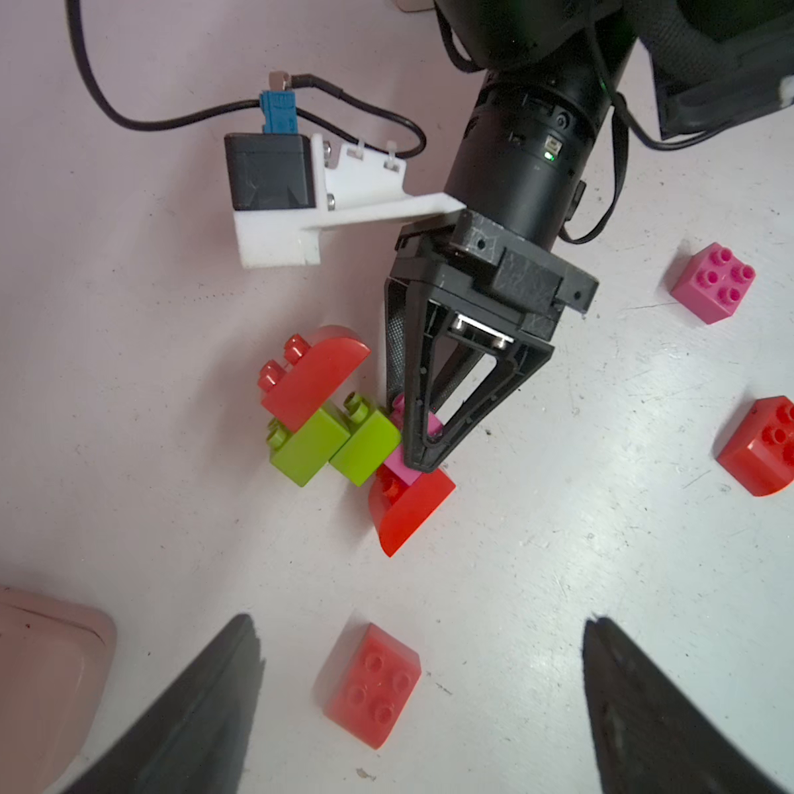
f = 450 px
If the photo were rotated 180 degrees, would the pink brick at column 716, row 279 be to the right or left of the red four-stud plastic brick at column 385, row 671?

left

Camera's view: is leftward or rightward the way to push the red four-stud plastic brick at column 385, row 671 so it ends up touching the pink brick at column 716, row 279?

rightward

